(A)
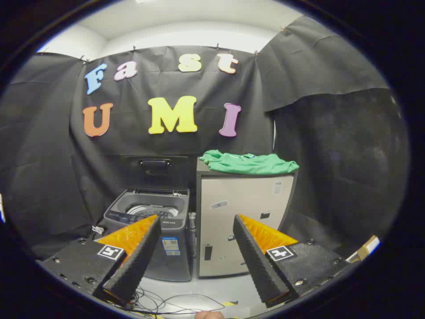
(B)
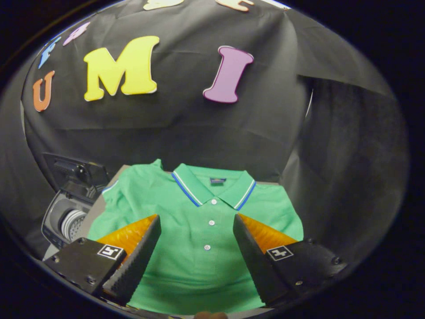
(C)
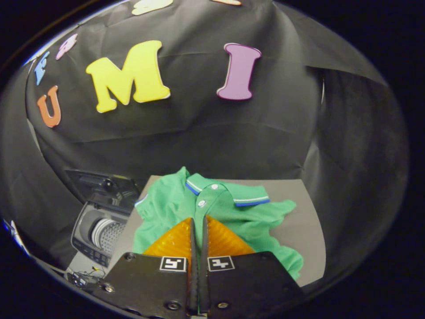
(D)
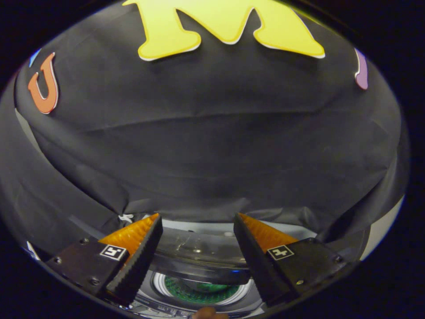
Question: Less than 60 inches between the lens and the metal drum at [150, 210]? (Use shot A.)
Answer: yep

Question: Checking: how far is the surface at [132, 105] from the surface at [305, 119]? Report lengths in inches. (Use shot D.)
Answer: 16.8 inches

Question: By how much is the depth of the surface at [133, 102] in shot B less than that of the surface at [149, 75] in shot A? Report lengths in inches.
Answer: 16.6 inches

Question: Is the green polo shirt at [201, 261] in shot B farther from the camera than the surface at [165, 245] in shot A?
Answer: nope

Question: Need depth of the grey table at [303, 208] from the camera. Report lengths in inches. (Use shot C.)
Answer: 8.7 inches

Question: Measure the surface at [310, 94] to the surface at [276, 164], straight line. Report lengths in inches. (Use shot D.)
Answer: 9.0 inches

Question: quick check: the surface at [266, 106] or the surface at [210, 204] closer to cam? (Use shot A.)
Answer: the surface at [210, 204]

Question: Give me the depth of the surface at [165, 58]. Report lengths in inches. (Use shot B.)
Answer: 14.4 inches

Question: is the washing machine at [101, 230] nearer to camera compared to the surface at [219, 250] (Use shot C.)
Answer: nope

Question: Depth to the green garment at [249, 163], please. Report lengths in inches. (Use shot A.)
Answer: 21.1 inches

